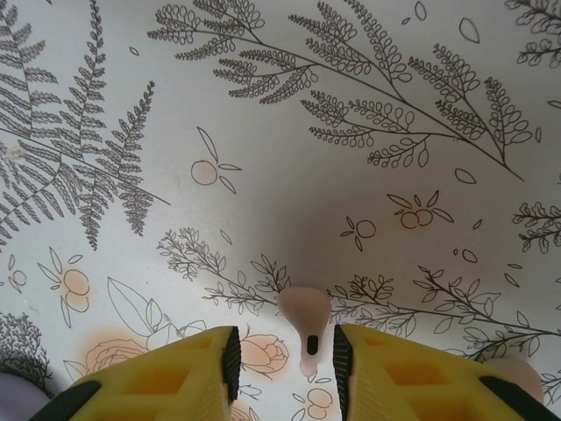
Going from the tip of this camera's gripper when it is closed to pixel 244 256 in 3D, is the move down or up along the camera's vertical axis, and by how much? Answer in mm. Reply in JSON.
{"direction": "up", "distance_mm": 21}

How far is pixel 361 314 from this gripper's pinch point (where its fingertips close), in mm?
29

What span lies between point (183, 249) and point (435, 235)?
0.079 meters

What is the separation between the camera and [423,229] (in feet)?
0.325

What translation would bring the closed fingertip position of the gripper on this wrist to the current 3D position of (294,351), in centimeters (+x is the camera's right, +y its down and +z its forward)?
(0.3, 1.3, 2.3)

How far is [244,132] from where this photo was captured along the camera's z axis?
0.101 m

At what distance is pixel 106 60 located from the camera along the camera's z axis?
0.102 m

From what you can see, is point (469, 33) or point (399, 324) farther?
point (399, 324)

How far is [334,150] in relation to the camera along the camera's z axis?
0.098m

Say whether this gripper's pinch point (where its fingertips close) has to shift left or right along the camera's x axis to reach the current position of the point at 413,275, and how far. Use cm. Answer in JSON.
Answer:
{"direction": "right", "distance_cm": 3.8}

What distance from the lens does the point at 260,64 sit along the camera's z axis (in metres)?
0.095

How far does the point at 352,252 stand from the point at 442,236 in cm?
2.6

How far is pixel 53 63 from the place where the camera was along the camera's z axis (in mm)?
105

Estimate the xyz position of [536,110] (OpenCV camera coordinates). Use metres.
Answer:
(0.065, -0.025, 0.087)

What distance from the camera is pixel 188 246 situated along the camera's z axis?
11.3cm

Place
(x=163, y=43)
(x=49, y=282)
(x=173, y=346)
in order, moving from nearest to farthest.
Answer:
(x=173, y=346), (x=163, y=43), (x=49, y=282)

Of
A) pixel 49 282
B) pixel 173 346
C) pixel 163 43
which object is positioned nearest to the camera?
pixel 173 346

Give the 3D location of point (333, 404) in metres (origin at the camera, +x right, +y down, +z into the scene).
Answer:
(0.018, 0.068, 0.119)

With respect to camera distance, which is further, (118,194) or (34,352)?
(34,352)

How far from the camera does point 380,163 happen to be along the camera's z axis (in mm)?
97

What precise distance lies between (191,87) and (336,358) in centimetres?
8.8

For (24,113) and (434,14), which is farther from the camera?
(24,113)

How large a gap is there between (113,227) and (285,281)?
2.41 inches

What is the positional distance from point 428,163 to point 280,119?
4.3cm

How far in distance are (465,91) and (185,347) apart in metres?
0.094

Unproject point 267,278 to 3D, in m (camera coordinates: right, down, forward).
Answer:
(-0.005, 0.022, 0.111)

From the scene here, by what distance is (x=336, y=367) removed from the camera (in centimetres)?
9.5
